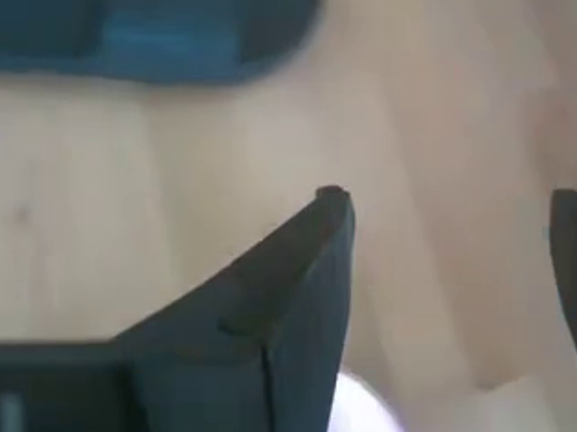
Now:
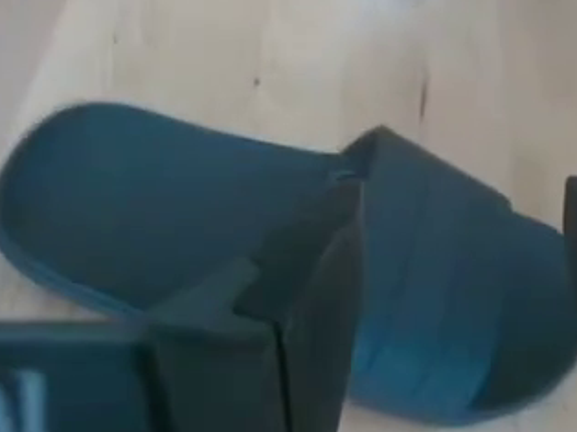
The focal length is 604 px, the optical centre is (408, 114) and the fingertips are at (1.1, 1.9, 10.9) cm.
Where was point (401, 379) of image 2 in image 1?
[176, 56]
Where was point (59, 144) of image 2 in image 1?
out of view
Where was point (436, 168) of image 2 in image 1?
out of view
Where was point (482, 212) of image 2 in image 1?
out of view
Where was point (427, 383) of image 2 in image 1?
[193, 52]
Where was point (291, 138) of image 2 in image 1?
out of view
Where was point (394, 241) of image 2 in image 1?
out of view
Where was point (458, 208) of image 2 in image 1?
out of view
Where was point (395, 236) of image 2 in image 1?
out of view
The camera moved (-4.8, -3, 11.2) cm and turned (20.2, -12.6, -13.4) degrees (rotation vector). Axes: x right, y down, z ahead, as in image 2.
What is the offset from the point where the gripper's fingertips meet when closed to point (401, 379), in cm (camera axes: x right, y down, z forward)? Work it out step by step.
In image 1: (176, 56)
Lens distortion: small
With the camera's turn undone = (176, 56) rotated by (-20.2, 12.6, 13.4) degrees = (311, 233)
Disparity in y = 233 - 379 = -146 px
Pixels from centre = 233 - 114 = 119 px
Depth = (focal length * move down - pixels from centre * move ahead) / disparity = (604 * (-3) - 119 * 11.2) / (-146) = (-1812 - 1332.8) / (-146) = -3144.8 / (-146) = 21.5 cm
Right of the camera = (x - centre x) * depth / focal length = (401 - 408) * 21.5 / 604 = -0.2 cm
Down from the camera = (y - centre y) * depth / focal length = (379 - 114) * 21.5 / 604 = 9.4 cm
From the fingertips = (right, down, depth) - fingertips = (-0.2, 9.4, 21.5) - (1.1, 1.9, 10.9) = (-1.3, 7.5, 10.6) cm
Between the fingers? no
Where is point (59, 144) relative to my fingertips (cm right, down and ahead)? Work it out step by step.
In image 1: out of view, so can't triangulate
Depth: about 21.9 cm
Right of the camera = (x - centre x) * depth / focal length = (59 - 408) * 21.9 / 604 = -12.7 cm
Down from the camera = (y - centre y) * depth / focal length = (144 - 114) * 21.9 / 604 = 1.1 cm
From the fingertips = (right, down, depth) - fingertips = (-12.7, 1.1, 21.9) - (1.1, 1.9, 10.9) = (-13.8, -0.8, 11.0) cm
Between the fingers? no
